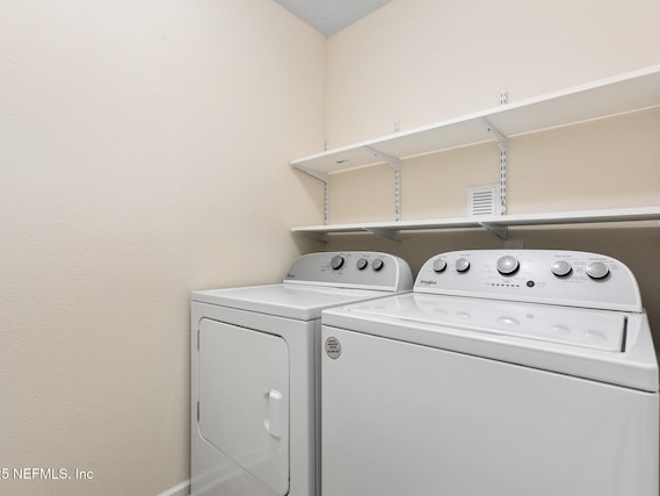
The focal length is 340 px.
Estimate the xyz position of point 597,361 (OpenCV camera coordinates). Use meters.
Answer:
(0.45, 0.19, 0.56)

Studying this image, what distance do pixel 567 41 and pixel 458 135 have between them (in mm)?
527

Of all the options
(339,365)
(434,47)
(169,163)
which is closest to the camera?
(339,365)

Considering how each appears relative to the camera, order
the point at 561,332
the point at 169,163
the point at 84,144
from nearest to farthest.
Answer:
the point at 561,332 → the point at 84,144 → the point at 169,163

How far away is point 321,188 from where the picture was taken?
7.16 feet

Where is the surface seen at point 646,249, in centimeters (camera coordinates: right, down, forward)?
(113, 0, 118)

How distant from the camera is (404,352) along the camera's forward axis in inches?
31.1

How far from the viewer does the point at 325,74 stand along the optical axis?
2.23 m

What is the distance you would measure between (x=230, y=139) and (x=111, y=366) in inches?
43.2

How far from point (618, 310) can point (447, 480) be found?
702mm

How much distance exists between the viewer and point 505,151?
148 cm

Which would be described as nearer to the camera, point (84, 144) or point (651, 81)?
point (651, 81)

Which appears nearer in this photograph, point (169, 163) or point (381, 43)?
point (169, 163)

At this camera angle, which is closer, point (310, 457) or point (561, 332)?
point (561, 332)

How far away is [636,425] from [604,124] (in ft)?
3.90

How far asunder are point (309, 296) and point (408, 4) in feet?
5.50

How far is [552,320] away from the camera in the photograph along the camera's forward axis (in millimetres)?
850

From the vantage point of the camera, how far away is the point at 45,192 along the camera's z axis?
1134 millimetres

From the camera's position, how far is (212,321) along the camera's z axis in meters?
1.37

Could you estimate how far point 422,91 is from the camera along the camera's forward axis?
5.80ft

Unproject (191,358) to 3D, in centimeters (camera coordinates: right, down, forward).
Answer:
(-60, 48, 148)

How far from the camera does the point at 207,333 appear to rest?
140cm

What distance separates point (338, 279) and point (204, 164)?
82 cm
